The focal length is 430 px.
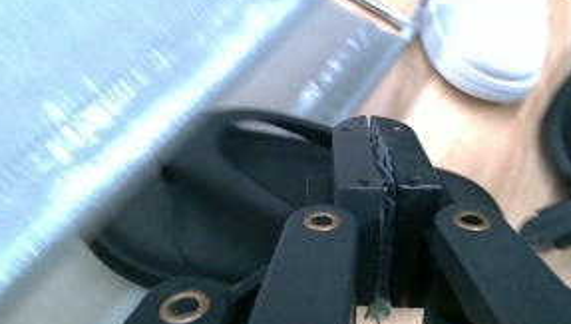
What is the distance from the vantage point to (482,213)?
0.074m

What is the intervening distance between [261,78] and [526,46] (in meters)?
0.216

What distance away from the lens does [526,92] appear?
34.4 centimetres

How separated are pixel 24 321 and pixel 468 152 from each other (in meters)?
0.328

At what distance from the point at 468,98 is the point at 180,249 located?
0.271 metres

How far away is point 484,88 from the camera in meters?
0.344

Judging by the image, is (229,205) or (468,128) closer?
(229,205)

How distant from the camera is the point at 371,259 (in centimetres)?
8.2

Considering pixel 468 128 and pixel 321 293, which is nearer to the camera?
pixel 321 293

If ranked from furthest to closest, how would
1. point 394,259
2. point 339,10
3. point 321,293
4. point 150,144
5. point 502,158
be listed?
point 339,10
point 502,158
point 150,144
point 394,259
point 321,293

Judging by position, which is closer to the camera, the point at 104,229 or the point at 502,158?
the point at 104,229

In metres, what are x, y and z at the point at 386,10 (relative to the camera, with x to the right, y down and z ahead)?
(0.098, -0.145, 0.402)

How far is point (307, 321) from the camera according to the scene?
55 millimetres

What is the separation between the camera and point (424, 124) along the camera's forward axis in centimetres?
35.4

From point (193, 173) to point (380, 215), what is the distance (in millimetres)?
207

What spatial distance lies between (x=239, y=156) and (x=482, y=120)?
215 millimetres

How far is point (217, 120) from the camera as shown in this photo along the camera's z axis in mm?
289

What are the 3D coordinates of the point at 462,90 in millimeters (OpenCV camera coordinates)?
(159, -64, 373)

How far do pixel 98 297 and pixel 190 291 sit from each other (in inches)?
9.59

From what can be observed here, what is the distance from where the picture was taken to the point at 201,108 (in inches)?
4.69

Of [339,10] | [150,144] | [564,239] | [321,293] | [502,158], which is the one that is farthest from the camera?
[339,10]

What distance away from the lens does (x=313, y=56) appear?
37.2 centimetres

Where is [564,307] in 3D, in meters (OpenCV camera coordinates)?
(0.035, 0.018, 0.052)
